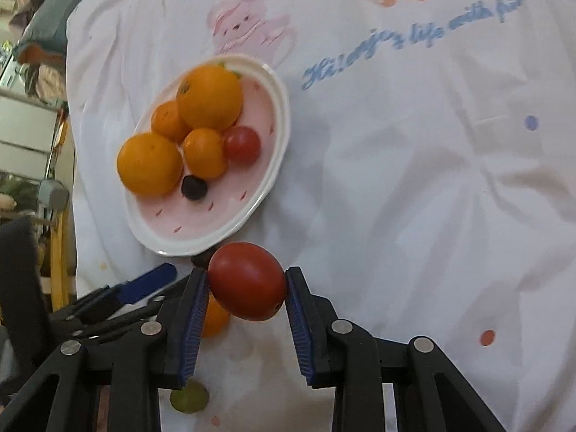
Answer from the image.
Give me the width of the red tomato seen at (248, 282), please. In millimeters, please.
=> about 36 mm
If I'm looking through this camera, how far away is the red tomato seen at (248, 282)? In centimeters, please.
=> about 11.0 cm
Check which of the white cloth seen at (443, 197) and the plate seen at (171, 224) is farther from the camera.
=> the plate
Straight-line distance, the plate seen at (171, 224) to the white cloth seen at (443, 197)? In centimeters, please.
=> about 22.3 cm
